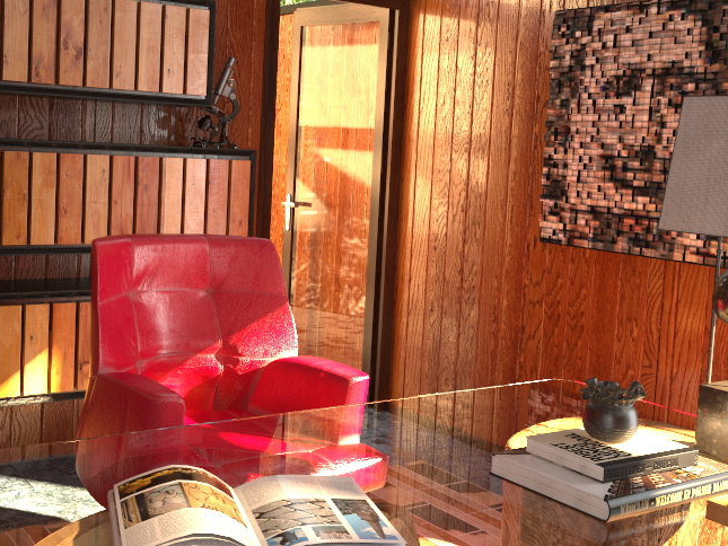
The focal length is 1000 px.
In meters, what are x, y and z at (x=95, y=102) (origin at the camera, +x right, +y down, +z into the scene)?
(-1.01, -0.64, 3.71)

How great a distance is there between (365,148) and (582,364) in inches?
60.7

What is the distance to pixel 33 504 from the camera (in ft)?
5.25

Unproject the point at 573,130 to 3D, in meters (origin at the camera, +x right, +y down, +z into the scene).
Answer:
(0.77, -0.52, 3.66)

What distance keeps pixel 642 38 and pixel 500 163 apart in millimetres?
852

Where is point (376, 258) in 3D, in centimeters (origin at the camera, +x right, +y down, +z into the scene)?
(6, -7, 467)

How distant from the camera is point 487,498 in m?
1.76

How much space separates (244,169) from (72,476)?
2.15 meters

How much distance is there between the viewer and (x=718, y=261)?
2139 mm

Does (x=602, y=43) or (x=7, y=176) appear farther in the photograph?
(x=602, y=43)

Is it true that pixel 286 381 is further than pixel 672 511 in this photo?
Yes

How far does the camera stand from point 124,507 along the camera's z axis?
5.10 feet

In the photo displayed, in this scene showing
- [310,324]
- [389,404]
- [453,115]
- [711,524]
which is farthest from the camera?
[310,324]

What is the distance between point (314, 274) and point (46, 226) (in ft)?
6.03

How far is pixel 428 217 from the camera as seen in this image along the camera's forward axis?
4449mm

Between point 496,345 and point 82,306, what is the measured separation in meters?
1.67

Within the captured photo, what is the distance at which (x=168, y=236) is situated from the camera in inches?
112

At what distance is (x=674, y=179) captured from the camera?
6.71 ft

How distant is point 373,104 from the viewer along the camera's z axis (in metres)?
4.64

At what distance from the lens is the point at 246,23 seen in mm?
4036

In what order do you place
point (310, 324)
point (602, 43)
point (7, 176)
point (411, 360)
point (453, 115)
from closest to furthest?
1. point (7, 176)
2. point (602, 43)
3. point (453, 115)
4. point (411, 360)
5. point (310, 324)

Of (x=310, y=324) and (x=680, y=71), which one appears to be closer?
(x=680, y=71)

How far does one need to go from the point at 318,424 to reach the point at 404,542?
675 millimetres
